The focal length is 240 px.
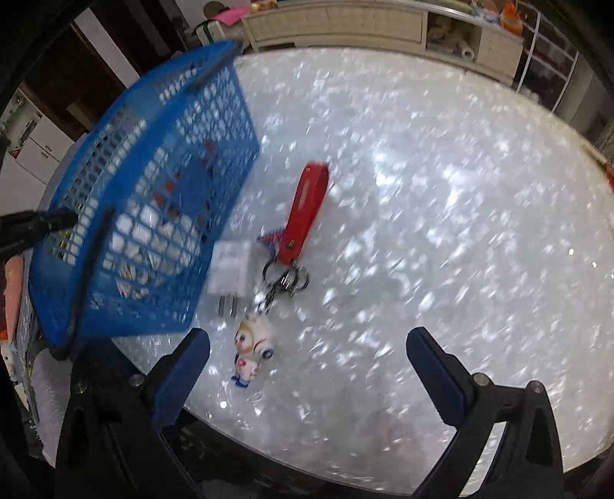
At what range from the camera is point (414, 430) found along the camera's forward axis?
5.07 inches

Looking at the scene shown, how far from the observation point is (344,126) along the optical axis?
0.222m

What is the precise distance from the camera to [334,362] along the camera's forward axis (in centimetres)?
15.7

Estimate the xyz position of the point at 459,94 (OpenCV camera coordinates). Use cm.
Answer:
(21.4, -23.7, 21.9)

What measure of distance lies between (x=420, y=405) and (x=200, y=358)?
151mm

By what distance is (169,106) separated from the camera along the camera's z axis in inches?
3.91

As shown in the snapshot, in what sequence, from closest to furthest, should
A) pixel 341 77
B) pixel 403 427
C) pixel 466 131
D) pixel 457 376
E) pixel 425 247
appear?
pixel 457 376 → pixel 403 427 → pixel 425 247 → pixel 466 131 → pixel 341 77

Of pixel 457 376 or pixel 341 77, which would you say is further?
pixel 341 77

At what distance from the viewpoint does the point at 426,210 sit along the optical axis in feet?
0.587

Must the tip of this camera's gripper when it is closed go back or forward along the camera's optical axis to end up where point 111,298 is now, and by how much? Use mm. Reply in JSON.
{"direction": "back", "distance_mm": 25}

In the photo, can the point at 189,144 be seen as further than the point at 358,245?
No

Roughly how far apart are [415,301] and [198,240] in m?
0.177

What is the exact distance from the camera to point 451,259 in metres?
0.164

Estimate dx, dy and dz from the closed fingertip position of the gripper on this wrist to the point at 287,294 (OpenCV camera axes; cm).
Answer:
(-1.8, -1.1, 4.9)

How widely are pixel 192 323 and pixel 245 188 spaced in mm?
137

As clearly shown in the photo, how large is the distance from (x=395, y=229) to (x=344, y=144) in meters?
0.104

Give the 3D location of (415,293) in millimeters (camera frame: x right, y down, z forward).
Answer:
(79, 24, 162)

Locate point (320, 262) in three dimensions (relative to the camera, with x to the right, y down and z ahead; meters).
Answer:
(0.009, 0.001, 0.182)

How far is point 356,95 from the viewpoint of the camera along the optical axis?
9.34 inches

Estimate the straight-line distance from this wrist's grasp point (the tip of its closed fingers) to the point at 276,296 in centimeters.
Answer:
5.7

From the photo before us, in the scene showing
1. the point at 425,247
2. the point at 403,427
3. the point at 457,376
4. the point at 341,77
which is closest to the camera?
the point at 457,376

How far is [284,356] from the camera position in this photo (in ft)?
0.540

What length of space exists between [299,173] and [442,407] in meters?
0.209

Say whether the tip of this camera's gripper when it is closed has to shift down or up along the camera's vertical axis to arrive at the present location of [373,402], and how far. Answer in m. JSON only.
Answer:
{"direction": "down", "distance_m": 0.065}

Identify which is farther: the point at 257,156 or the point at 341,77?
the point at 341,77

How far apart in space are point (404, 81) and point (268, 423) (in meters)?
0.421

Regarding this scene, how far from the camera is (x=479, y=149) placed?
18.8 cm
